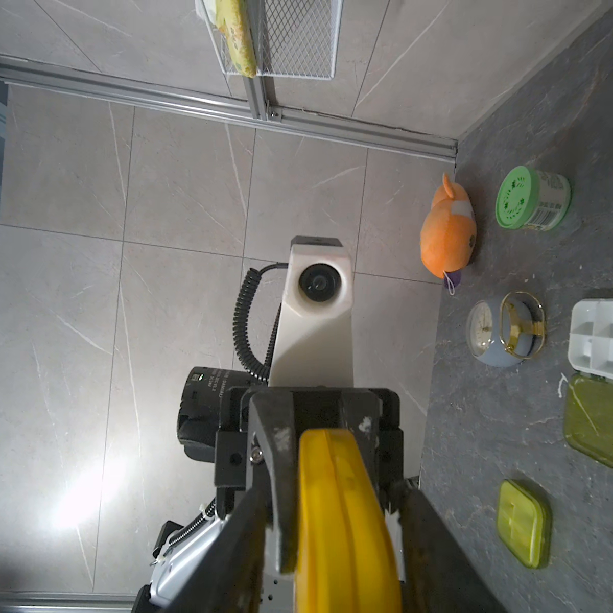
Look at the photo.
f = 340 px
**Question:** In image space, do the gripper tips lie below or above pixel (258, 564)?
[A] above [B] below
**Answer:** [A] above

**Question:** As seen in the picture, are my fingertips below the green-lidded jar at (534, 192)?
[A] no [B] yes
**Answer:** [B] yes

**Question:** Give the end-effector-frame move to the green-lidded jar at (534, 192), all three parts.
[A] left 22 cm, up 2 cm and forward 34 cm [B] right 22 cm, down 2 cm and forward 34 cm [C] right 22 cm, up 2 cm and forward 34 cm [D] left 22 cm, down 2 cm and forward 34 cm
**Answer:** [C] right 22 cm, up 2 cm and forward 34 cm

